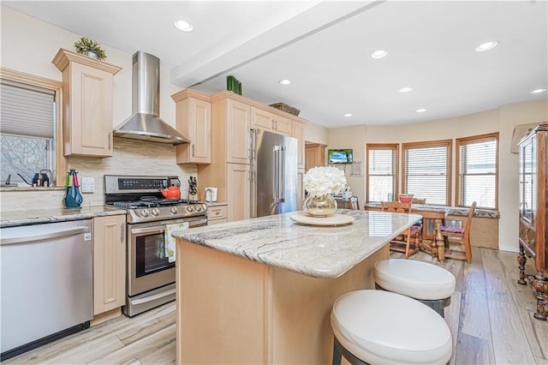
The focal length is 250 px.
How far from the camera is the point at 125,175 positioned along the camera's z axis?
2.72 m

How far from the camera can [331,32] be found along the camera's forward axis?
2264mm

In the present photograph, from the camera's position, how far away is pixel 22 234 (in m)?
1.63

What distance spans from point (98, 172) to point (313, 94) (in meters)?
3.04

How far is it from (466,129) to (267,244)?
560 centimetres

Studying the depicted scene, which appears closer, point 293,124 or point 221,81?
point 221,81

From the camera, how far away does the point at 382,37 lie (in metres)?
2.33

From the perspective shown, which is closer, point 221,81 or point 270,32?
point 270,32

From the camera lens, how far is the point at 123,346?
5.83ft

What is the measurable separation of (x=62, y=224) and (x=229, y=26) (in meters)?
2.12

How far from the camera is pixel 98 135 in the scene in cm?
229

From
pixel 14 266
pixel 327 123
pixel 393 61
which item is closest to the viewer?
pixel 14 266

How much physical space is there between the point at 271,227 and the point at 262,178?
6.45ft

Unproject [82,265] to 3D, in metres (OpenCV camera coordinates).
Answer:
(-1.46, 0.63, 1.91)

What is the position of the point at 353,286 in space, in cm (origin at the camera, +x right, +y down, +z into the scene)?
(51, 67, 161)

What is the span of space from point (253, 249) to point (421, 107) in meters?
4.75

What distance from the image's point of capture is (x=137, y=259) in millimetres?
2199

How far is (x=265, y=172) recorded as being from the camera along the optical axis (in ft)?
11.1

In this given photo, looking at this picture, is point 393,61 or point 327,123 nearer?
point 393,61

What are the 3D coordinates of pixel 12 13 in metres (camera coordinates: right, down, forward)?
(-2.17, -1.40, 2.08)

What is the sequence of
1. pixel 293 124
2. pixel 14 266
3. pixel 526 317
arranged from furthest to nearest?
pixel 293 124 → pixel 526 317 → pixel 14 266

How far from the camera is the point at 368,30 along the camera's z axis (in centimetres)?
222

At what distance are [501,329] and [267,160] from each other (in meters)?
2.80
